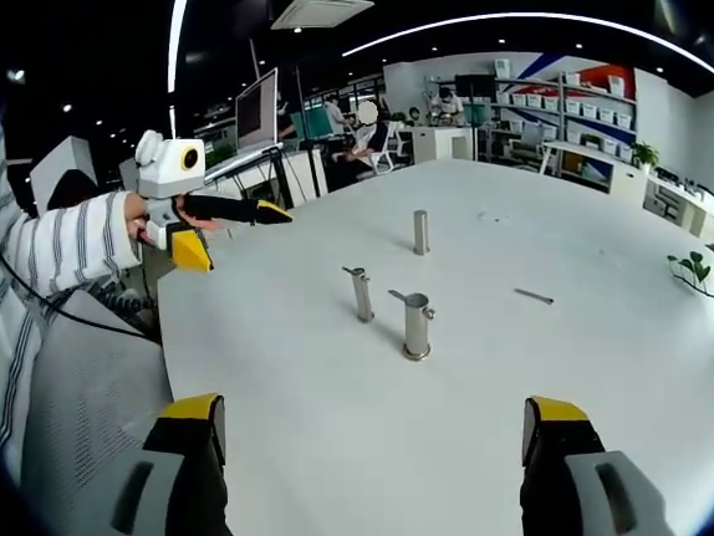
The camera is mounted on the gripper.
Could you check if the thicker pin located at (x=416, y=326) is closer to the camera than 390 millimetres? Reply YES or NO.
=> YES
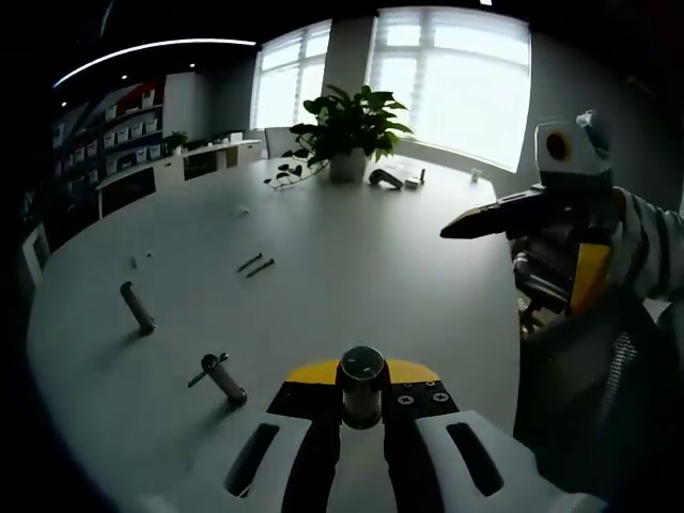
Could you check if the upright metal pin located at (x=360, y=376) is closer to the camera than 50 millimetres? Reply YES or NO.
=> NO
